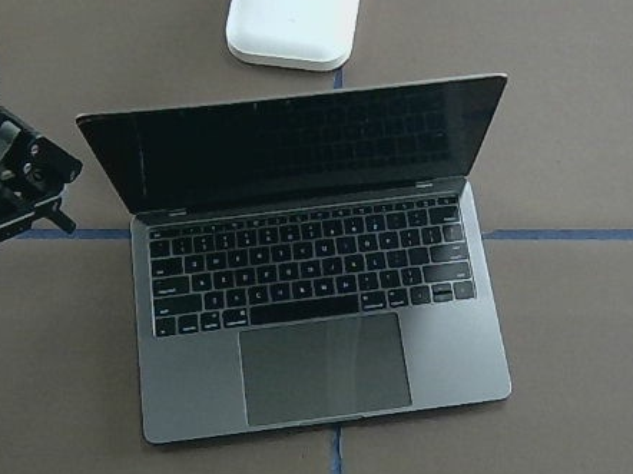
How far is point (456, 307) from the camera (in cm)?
86.0
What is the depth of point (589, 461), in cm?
82.5
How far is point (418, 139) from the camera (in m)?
0.901
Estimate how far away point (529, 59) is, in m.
0.969
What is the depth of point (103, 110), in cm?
92.1
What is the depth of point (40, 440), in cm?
82.7
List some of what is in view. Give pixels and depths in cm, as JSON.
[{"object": "grey laptop", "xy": [222, 201], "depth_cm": 89.5}]
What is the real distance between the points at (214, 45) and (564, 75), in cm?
34.0
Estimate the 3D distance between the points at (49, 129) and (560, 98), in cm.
48.0
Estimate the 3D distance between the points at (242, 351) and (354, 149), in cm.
21.1
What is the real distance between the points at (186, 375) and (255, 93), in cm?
28.2
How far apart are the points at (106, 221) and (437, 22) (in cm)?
37.6
